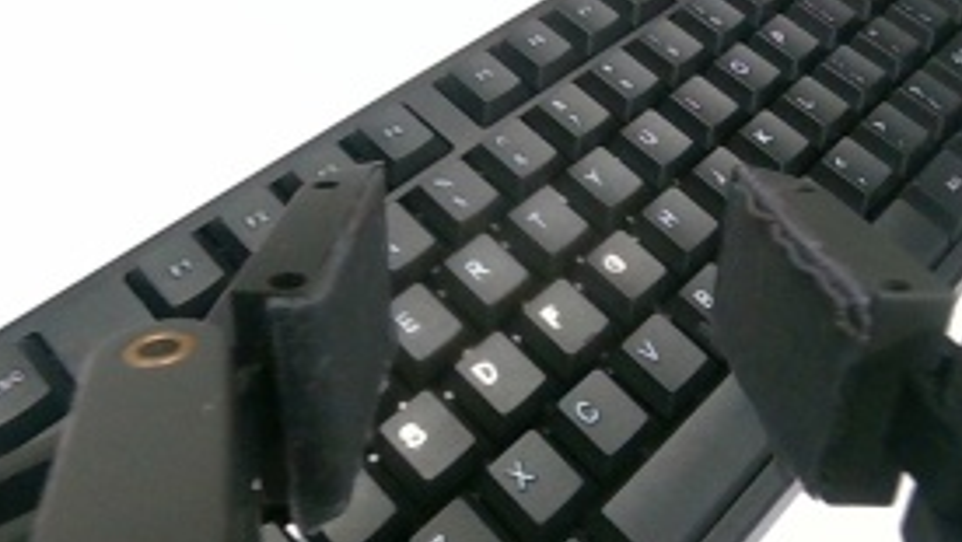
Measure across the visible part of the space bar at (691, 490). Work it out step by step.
True size: about 1.5 cm
Endpoints: (656, 459), (719, 514)
Apparent size = sqrt((719 - 656)^2 + (514 - 459)^2) = 84 px
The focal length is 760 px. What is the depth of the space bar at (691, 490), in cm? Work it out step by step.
Distance from the camera = focal length * true size / apparent size = 760 * 1.5 / 84 = 13.6 cm
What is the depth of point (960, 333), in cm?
18.7
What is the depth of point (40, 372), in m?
0.141
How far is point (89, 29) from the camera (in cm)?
21.4
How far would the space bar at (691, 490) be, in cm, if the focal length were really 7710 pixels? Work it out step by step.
Distance from the camera = focal length * true size / apparent size = 7710 * 1.5 / 84 = 137.7 cm
